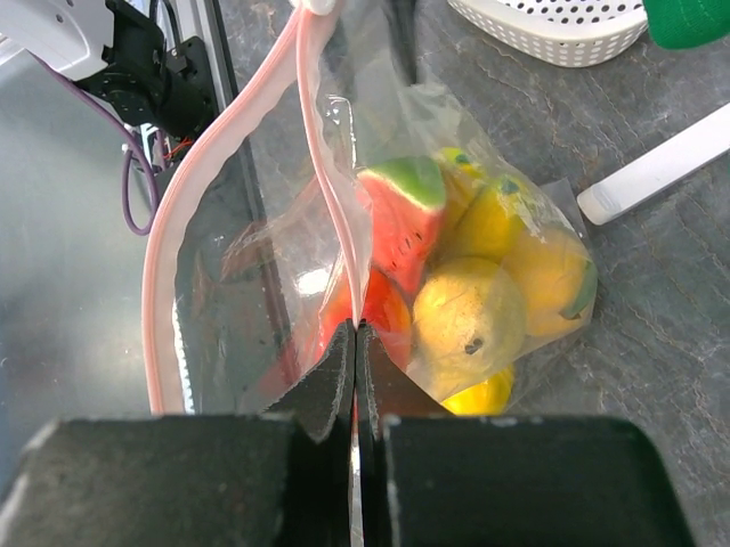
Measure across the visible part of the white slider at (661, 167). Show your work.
Actual size ≈ 2.8 cm
Edge pixels: (651, 150), (671, 183)
Size in the image = sqrt((671 - 651)^2 + (183 - 150)^2) = 39 px
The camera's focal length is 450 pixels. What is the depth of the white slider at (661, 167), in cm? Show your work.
Distance = focal length * actual size / size in the image = 450 * 2.8 / 39 = 32.3 cm
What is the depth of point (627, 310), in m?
0.35
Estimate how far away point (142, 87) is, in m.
0.41
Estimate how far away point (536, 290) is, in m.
0.27
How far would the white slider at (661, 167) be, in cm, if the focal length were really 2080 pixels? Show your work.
Distance = focal length * actual size / size in the image = 2080 * 2.8 / 39 = 149.3 cm
